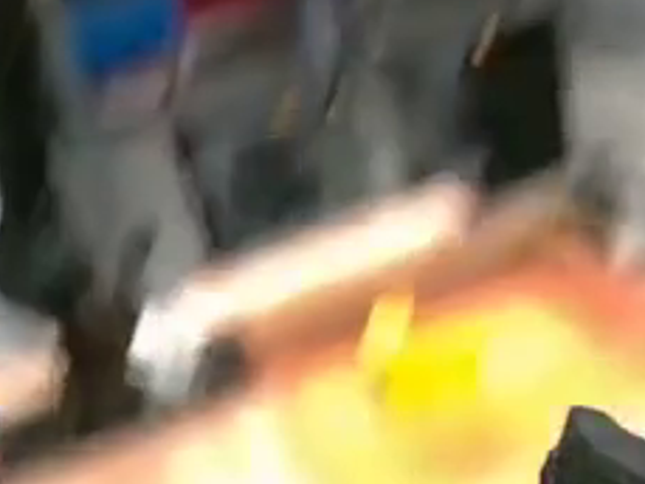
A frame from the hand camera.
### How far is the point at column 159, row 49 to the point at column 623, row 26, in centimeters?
roughly 185.5 cm

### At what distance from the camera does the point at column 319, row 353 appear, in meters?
roughly 0.734 m

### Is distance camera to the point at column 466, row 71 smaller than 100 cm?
no

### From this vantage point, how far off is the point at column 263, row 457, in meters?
roughly 0.653 m

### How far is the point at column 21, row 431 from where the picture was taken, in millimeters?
roughly 711 mm

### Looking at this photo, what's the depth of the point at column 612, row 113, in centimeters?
roughly 318.4 cm

